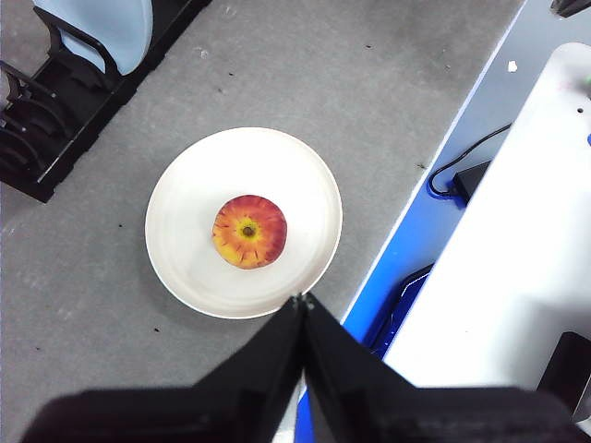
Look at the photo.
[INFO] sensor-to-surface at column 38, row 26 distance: 55.6 centimeters
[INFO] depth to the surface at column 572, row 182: 42.3 centimeters
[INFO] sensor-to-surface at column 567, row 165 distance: 42.8 centimeters
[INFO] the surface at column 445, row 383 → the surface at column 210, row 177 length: 30.9 centimeters
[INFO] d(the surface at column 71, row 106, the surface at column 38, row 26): 15.5 centimeters
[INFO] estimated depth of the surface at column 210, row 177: 45.5 centimeters
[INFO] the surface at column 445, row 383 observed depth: 37.7 centimeters
